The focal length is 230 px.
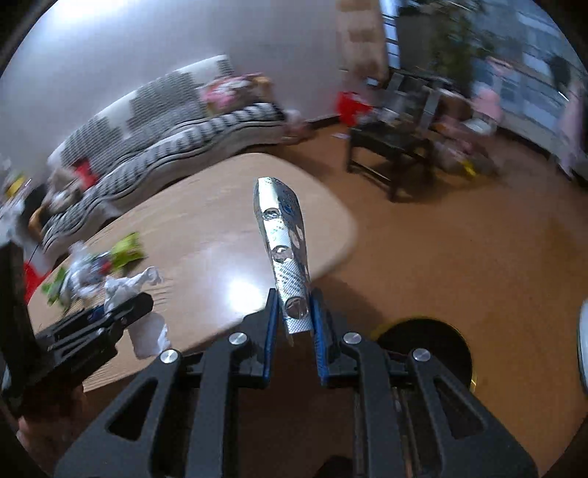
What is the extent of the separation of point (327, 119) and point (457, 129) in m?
1.324

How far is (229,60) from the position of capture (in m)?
1.180

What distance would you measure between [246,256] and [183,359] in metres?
0.259

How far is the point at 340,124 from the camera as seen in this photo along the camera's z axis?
2.030 meters

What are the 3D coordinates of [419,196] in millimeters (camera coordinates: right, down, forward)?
(646, -233, 1027)

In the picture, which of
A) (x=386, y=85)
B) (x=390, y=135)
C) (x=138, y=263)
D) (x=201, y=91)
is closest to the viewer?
(x=138, y=263)

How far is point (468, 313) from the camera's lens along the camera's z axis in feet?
1.843

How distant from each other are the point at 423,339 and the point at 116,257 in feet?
2.096

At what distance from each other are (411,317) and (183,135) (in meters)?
1.189

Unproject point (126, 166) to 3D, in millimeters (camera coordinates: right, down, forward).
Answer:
(-891, -395, 908)

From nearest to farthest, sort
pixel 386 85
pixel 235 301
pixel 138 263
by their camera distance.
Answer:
pixel 235 301, pixel 138 263, pixel 386 85

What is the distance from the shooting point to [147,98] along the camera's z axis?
3.470 ft

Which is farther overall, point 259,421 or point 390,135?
point 390,135

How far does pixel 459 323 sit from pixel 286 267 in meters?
0.737

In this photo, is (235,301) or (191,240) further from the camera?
(191,240)

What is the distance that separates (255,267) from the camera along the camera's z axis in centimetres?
30.4

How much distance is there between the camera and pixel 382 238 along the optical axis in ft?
2.878

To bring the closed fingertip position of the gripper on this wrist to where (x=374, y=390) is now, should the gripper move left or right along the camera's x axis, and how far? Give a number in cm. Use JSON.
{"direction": "right", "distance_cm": 2.2}

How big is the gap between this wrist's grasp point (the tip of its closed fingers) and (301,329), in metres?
0.033

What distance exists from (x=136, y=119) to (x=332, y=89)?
5.697ft

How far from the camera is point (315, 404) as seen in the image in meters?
0.503

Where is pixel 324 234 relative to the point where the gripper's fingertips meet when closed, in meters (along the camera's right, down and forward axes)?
(0.042, -0.047, 0.196)

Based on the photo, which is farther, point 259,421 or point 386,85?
point 386,85

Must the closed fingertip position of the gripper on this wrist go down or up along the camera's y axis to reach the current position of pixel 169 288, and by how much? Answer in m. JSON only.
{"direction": "down", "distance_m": 0.036}

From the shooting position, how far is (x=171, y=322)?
0.259 m

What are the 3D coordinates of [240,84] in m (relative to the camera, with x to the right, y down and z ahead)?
(-0.305, -0.881, 1.017)

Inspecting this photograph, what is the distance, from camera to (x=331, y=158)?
4.869 feet
